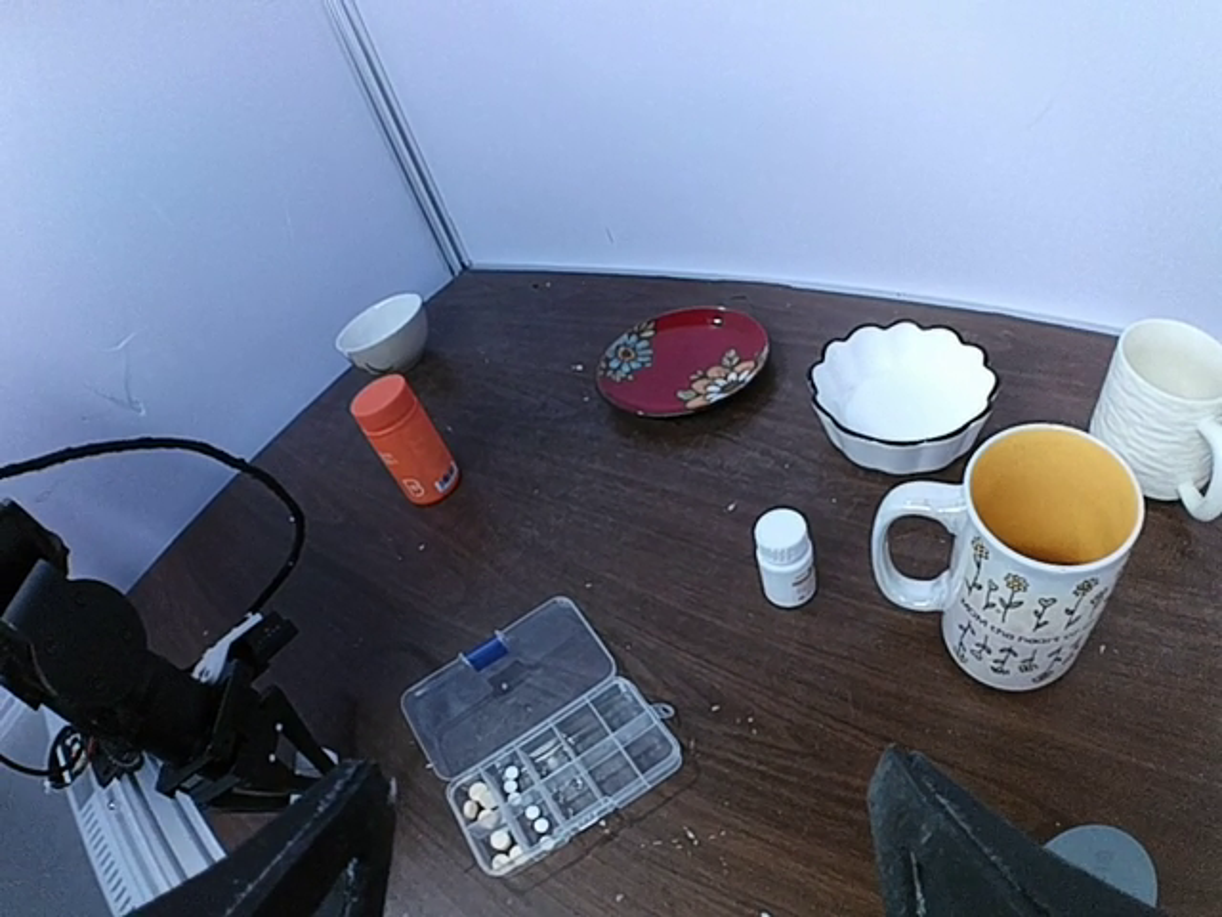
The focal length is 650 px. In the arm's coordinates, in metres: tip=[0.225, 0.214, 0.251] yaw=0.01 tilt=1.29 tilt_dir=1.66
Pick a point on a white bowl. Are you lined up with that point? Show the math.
White bowl: pixel (905, 392)
Where the gripper would land if lowered vertically: below the image
Error right in the image ≈ 0.160 m
Error up in the image ≈ 0.346 m
Image right, in the arm's axes = (cos(yaw), sin(yaw)) = (cos(0.01), sin(0.01)) = (1.000, 0.010)
Image up, in the arm's axes = (-sin(yaw), cos(yaw)) = (-0.010, 1.000)
Move = error right × image right + error up × image up = 0.160 × (1.000, 0.010) + 0.346 × (-0.010, 1.000) = (0.157, 0.348) m
New position = tip + move = (0.225, 0.214) + (0.157, 0.348) = (0.382, 0.562) m
Length of the move = √(0.157² + 0.348²) = 0.382 m
Lined up (within 0.02 m)? 0.382 ≥ 0.02, so no
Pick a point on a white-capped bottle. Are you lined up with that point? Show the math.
White-capped bottle: pixel (783, 539)
Where the gripper would land if lowered vertically: below the image
Error right in the image ≈ 0.038 m
Error up in the image ≈ 0.199 m
Image right, in the arm's axes = (cos(yaw), sin(yaw)) = (cos(0.01), sin(0.01)) = (1.000, 0.010)
Image up, in the arm's axes = (-sin(yaw), cos(yaw)) = (-0.010, 1.000)
Move = error right × image right + error up × image up = 0.038 × (1.000, 0.010) + 0.199 × (-0.010, 1.000) = (0.036, 0.199) m
New position = tip + move = (0.225, 0.214) + (0.036, 0.199) = (0.261, 0.413) m
Length of the move = √(0.036² + 0.199²) = 0.202 m
Lined up (within 0.02 m)? 0.202 ≥ 0.02, so no
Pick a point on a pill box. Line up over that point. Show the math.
Pill box: pixel (537, 702)
Where the gripper would land if lowered vertically: below the image
Error right in the image ≈ -0.124 m
Error up in the image ≈ 0.153 m
Image right, in the arm's axes = (cos(yaw), sin(yaw)) = (cos(0.01), sin(0.01)) = (1.000, 0.010)
Image up, in the arm's axes = (-sin(yaw), cos(yaw)) = (-0.010, 1.000)
Move = error right × image right + error up × image up = -0.124 × (1.000, 0.010) + 0.153 × (-0.010, 1.000) = (-0.126, 0.152) m
New position = tip + move = (0.225, 0.214) + (-0.126, 0.152) = (0.099, 0.366) m
Length of the move = √((-0.126)² + 0.152²) = 0.197 m
Lined up before the move (within 0.02 m)? 0.197 ≥ 0.02, so no
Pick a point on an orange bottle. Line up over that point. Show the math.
Orange bottle: pixel (396, 425)
Where the gripper would land if lowered vertically: below the image
Error right in the image ≈ -0.229 m
Error up in the image ≈ 0.356 m
Image right, in the arm's axes = (cos(yaw), sin(yaw)) = (cos(0.01), sin(0.01)) = (1.000, 0.010)
Image up, in the arm's axes = (-sin(yaw), cos(yaw)) = (-0.010, 1.000)
Move = error right × image right + error up × image up = -0.229 × (1.000, 0.010) + 0.356 × (-0.010, 1.000) = (-0.233, 0.354) m
New position = tip + move = (0.225, 0.214) + (-0.233, 0.354) = (-0.008, 0.568) m
Length of the move = √((-0.233)² + 0.354²) = 0.424 m
Lined up before the move (within 0.02 m)? 0.424 ≥ 0.02, so no
